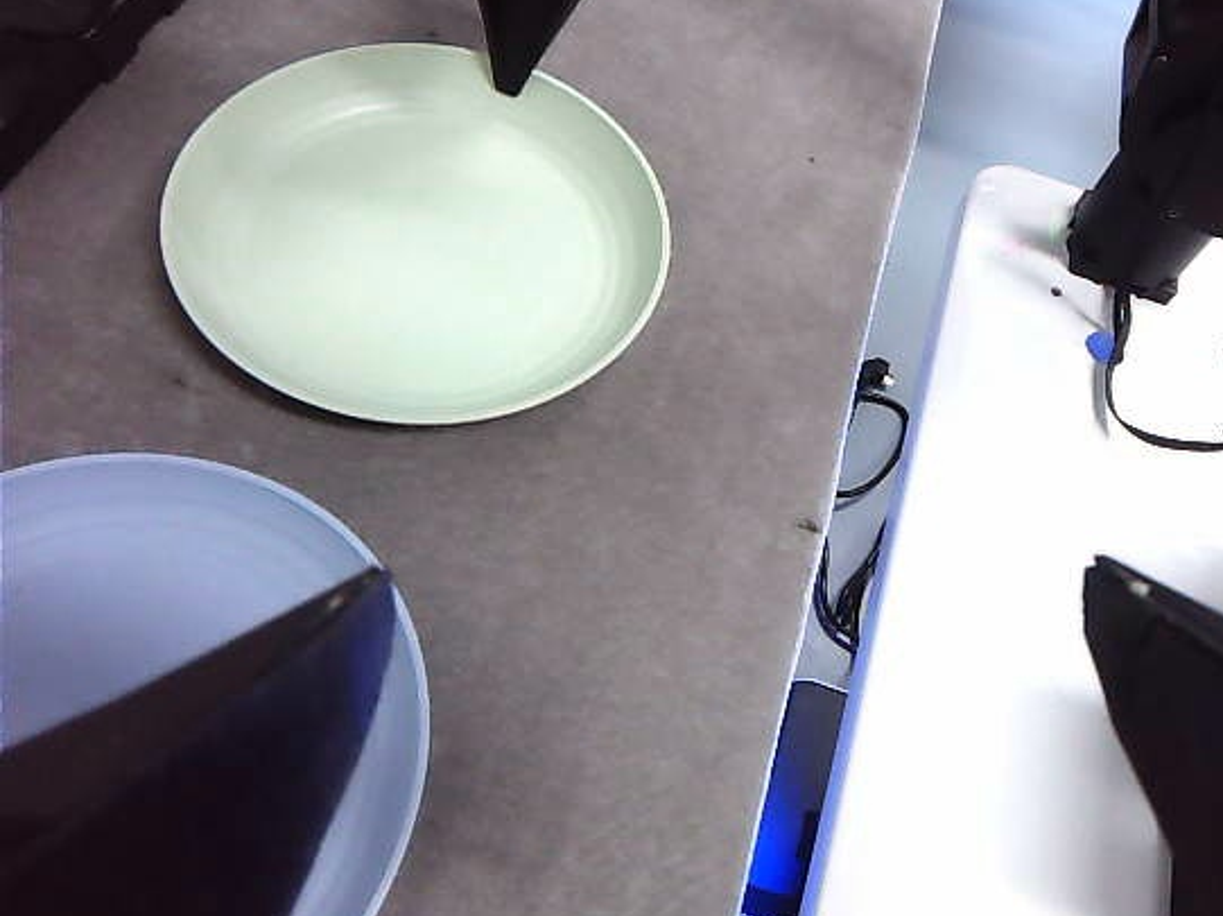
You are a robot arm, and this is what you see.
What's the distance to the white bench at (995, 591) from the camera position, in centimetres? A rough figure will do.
About 43 centimetres
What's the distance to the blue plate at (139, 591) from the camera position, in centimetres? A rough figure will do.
About 35 centimetres
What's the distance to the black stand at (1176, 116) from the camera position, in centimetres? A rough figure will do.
About 44 centimetres
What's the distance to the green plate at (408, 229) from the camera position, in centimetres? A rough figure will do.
About 45 centimetres
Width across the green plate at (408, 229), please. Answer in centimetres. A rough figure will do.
About 20 centimetres
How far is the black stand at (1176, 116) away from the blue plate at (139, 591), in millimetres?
About 440 millimetres
